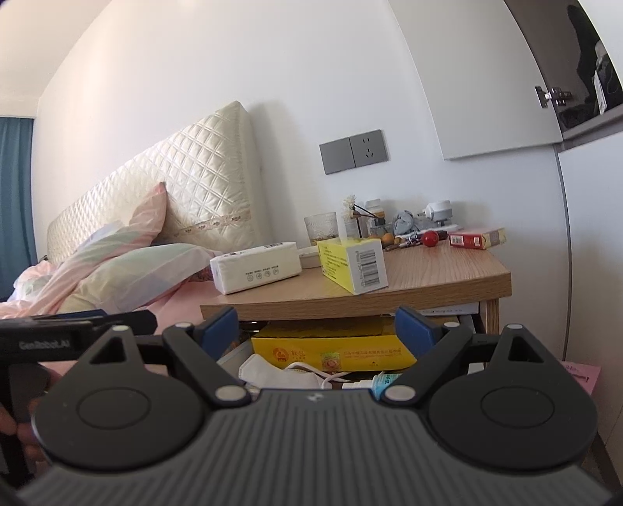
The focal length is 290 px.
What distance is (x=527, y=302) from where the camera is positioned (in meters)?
0.62

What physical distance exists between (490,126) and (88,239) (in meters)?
1.27

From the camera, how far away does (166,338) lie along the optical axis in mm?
78

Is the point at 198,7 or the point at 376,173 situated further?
the point at 198,7

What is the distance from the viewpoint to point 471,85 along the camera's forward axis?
0.57 m

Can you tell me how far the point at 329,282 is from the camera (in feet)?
1.26

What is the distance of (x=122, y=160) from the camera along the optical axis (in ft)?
3.54

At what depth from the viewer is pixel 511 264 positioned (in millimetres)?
625

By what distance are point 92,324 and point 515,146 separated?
80.6 cm

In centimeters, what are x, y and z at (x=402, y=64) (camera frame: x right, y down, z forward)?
(22.9, -47.2, 64.9)

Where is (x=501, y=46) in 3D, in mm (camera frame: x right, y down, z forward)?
(486, -512, 514)

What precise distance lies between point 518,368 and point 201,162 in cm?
82.9

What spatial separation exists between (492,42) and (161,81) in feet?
3.92

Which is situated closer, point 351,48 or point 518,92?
point 518,92

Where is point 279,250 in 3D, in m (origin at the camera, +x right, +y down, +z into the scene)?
(-0.060, 0.015, 0.463)

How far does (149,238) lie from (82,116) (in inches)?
53.94

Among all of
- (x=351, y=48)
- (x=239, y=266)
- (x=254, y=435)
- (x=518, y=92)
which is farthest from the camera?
(x=351, y=48)

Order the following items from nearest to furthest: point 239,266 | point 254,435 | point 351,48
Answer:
1. point 254,435
2. point 239,266
3. point 351,48

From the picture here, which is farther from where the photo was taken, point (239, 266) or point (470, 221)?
point (470, 221)

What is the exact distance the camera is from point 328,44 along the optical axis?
708 millimetres

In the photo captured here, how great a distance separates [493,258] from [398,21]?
69.5 cm

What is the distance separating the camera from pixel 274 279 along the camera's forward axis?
45.6cm

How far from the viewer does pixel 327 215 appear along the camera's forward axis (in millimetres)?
683
